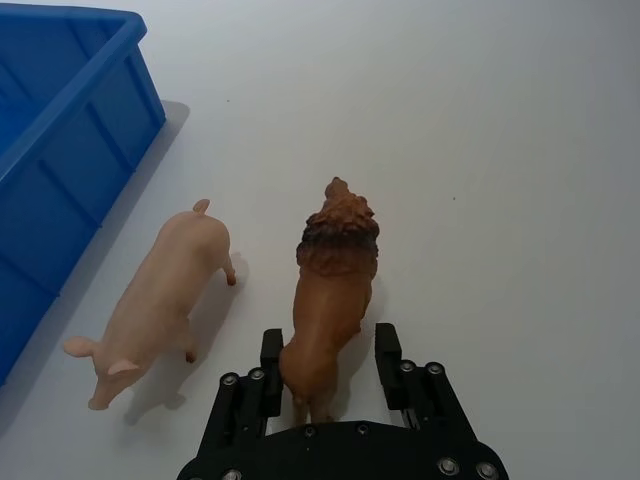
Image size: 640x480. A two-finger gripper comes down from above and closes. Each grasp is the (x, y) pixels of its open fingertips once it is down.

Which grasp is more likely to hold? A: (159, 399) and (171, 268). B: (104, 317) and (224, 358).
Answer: B

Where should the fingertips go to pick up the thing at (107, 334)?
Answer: [[112, 302], [224, 355]]

